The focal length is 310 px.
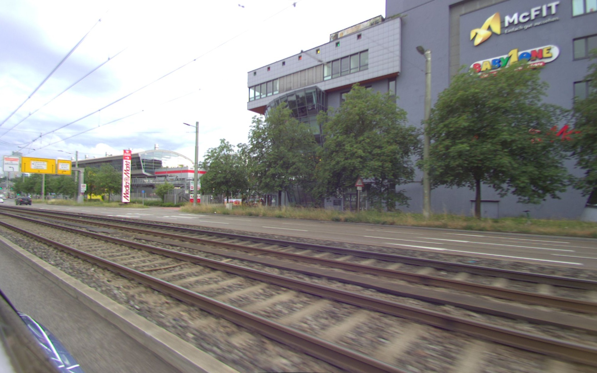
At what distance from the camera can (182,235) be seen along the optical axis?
507 inches

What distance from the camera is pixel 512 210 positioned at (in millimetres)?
27377

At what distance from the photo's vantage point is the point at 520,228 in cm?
1494

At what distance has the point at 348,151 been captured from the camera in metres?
21.4

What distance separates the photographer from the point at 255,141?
29097mm

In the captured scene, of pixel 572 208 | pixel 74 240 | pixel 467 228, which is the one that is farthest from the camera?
pixel 572 208

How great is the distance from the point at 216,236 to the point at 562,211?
28.2 metres

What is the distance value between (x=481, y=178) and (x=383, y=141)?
6.65 meters

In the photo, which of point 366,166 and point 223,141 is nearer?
point 366,166

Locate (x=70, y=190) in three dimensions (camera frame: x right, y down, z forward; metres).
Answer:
(-46.87, 1.09, 64.95)

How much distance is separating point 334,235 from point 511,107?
41.7 feet

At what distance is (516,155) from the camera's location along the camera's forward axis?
1802 cm

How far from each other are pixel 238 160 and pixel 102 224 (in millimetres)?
19748

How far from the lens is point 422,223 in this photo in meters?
18.0

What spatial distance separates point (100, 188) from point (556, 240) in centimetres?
6765

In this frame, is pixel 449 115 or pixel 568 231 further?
pixel 449 115

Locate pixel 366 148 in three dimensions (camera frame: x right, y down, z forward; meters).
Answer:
(5.03, -2.51, 21.45)

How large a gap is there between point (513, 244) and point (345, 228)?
27.4ft

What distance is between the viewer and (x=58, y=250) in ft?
27.9

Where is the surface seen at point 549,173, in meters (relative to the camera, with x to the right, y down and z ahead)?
(13.46, -0.63, 16.33)

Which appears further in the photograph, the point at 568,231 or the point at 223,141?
the point at 223,141

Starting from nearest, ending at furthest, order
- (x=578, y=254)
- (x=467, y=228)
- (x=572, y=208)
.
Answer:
(x=578, y=254)
(x=467, y=228)
(x=572, y=208)

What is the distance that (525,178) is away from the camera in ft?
52.6
